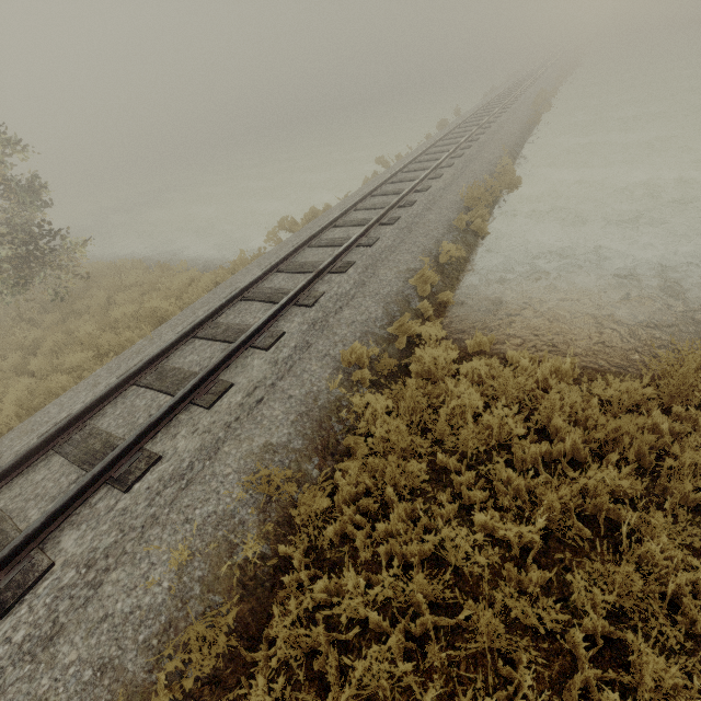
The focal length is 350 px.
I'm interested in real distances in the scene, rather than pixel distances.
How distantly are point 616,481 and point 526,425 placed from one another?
1.08 m

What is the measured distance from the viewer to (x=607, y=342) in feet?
18.0

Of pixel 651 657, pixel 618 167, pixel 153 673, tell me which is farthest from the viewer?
pixel 618 167

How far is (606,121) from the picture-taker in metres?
18.9

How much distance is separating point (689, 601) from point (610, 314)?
4590 mm

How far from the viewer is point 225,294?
8500 millimetres

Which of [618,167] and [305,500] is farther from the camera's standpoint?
[618,167]

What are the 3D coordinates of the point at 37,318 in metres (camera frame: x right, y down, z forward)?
(-9.86, -1.02, 11.05)

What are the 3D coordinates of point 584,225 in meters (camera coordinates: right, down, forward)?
(6.14, -3.29, 9.20)

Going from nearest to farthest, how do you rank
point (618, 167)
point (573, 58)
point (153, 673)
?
point (153, 673)
point (618, 167)
point (573, 58)

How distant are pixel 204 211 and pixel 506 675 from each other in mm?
24350

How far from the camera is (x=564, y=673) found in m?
2.76

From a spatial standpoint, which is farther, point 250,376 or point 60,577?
point 250,376

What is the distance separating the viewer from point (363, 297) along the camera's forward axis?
23.3 feet

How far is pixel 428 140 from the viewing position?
768 inches

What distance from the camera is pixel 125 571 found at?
3.64 meters

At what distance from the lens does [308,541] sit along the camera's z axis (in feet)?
13.0

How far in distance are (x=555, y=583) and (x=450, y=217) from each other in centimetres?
884

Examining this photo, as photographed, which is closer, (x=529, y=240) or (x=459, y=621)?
(x=459, y=621)

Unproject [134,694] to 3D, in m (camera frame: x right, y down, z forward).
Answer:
(-1.79, 2.85, 2.90)
